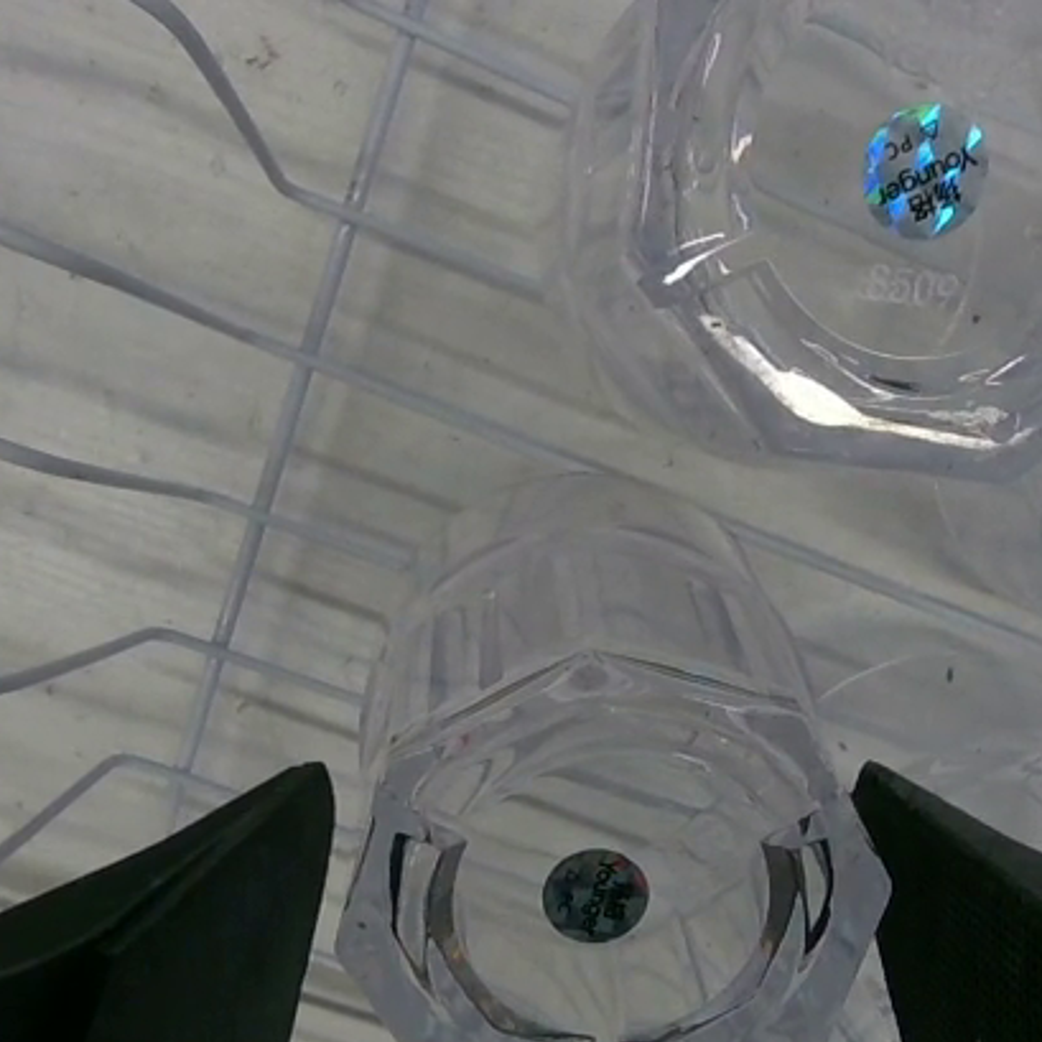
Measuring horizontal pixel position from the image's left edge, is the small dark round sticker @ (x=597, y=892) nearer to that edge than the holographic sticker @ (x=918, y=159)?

yes

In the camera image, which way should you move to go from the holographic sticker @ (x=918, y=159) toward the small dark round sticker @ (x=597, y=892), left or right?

left

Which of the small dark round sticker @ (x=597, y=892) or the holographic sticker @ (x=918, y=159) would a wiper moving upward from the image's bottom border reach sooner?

the small dark round sticker

